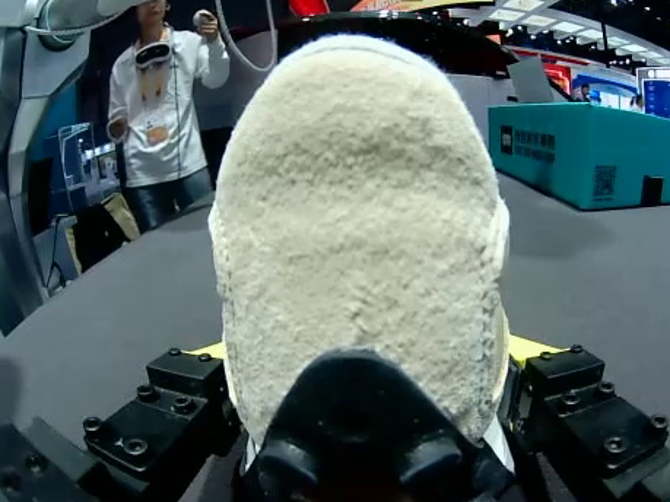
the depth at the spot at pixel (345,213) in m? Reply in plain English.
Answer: 0.061 meters from the camera.
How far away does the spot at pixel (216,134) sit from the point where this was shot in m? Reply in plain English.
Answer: Depth: 2.448 meters.
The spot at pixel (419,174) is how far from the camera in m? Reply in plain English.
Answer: I'd say 0.060 meters.
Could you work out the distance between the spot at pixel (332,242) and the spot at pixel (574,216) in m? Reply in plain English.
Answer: Around 0.363 meters.
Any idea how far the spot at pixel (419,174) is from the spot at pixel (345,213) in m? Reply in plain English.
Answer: My estimate is 0.017 meters.
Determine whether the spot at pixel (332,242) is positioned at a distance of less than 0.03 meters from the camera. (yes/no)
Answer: No
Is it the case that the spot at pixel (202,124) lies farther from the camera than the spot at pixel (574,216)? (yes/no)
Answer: Yes
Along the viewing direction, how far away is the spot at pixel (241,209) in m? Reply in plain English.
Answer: About 0.066 meters from the camera.
